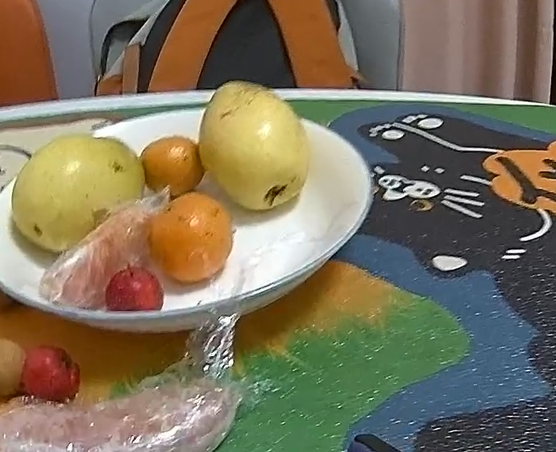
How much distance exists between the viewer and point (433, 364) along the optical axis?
250 mm

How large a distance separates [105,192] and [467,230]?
0.656ft

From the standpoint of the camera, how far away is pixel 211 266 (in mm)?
281

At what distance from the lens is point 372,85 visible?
771 mm

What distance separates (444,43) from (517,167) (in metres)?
1.224

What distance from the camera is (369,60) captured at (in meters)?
0.765

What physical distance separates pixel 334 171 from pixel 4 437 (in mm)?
216

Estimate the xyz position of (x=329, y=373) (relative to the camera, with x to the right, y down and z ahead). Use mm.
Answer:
(23, 61, 249)

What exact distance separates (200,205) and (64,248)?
0.254 feet

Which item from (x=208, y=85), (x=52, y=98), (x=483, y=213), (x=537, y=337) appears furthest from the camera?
(x=52, y=98)

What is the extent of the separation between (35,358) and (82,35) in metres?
1.015

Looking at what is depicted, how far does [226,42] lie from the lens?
753 mm

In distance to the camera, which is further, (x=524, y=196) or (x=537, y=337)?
(x=524, y=196)

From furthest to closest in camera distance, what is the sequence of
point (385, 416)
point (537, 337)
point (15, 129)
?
1. point (15, 129)
2. point (537, 337)
3. point (385, 416)

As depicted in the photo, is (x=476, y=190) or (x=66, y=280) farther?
(x=476, y=190)

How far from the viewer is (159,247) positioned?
0.918 ft

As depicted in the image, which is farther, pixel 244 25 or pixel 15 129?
pixel 244 25

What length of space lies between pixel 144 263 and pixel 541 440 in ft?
0.650

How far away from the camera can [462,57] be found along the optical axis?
4.996 ft

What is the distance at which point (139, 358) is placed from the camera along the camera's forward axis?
259 mm

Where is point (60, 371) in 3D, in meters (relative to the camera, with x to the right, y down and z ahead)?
(-0.089, 0.060, 0.231)

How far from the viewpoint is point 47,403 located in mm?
225

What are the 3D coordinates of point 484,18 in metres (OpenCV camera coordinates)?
(0.564, -0.547, 1.465)
